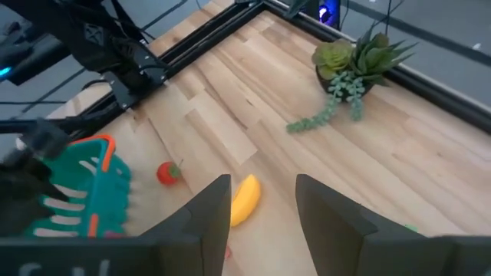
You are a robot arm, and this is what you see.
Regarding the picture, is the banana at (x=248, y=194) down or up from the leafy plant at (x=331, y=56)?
Down.
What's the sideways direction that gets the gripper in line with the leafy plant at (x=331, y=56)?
Right.
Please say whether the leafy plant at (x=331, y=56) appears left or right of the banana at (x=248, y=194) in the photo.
Right.
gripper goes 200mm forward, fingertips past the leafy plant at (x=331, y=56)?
No.
